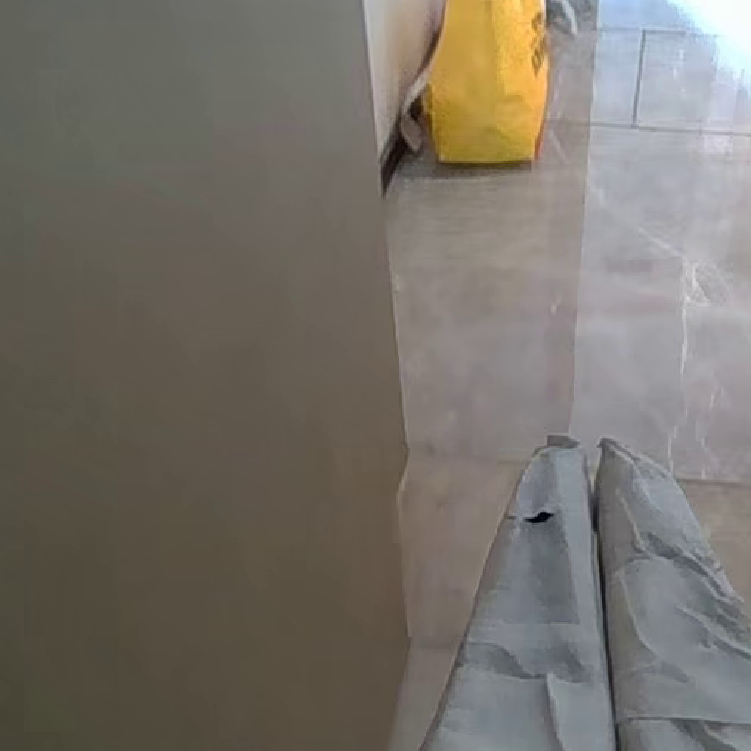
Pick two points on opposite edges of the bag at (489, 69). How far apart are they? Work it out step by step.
Real size ≈ 18.3 cm
Edges: (430, 69), (547, 69)
Size in the image = 547 - 430 = 117 px
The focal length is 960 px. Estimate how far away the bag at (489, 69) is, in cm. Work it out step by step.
Depth = focal length * real size / size in the image = 960 * 18.3 / 117 = 150.2 cm
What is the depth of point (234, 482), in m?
0.428
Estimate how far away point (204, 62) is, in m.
0.356
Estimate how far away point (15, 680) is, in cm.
27.3
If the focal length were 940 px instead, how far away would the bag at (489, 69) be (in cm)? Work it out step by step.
Depth = focal length * real size / size in the image = 940 * 18.3 / 117 = 147.0 cm
